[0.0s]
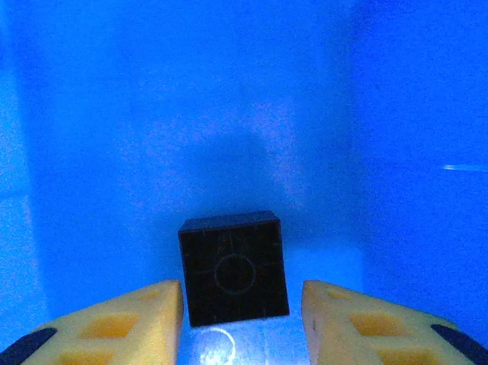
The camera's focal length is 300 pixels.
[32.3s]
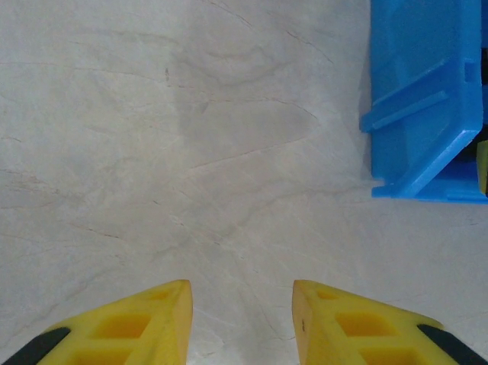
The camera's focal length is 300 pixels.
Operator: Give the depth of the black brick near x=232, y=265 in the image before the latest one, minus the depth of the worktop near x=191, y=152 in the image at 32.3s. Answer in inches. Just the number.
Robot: -6.1
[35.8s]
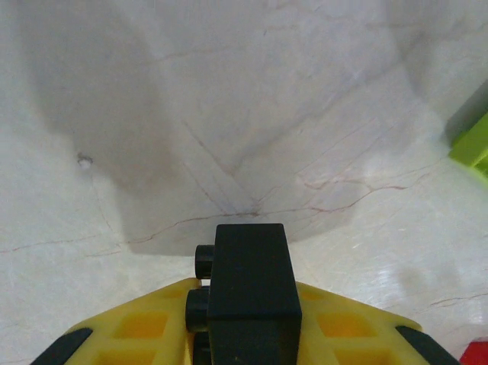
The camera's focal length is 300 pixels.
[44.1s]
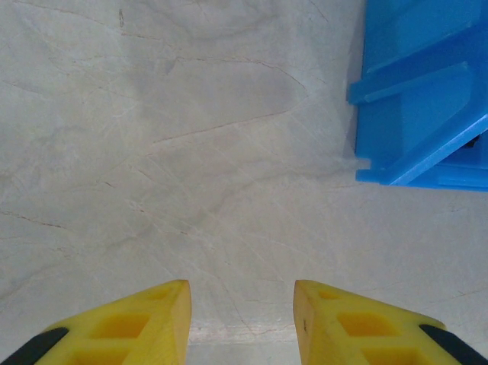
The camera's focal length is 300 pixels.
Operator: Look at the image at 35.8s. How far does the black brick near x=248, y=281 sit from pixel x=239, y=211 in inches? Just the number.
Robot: 1.2
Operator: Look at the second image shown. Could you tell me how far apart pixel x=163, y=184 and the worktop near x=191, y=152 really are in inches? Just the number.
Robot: 1.4
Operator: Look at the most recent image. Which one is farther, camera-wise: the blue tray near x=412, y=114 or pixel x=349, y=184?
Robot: pixel x=349, y=184
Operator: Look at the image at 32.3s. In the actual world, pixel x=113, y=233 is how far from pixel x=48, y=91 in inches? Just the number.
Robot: 5.0
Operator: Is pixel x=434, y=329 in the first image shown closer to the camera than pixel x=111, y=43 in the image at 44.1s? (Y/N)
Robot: Y
